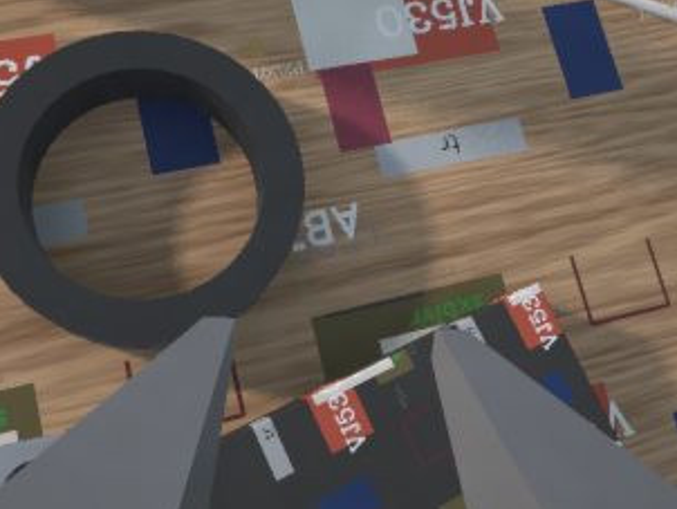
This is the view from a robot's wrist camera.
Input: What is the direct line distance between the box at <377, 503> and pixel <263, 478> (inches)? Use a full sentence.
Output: The actual distance between the box at <377, 503> and pixel <263, 478> is close to 1.4 in.
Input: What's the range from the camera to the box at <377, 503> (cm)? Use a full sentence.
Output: The box at <377, 503> appears at a camera distance of 22.6 cm.
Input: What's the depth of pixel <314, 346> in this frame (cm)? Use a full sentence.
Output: Relative to the camera, pixel <314, 346> sits at a depth of 25.7 cm.
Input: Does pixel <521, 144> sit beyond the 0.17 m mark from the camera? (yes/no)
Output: yes
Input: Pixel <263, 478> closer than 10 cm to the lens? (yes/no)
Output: no
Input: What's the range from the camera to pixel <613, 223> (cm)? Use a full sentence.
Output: The z-distance from the camera to pixel <613, 223> is 29.0 cm.
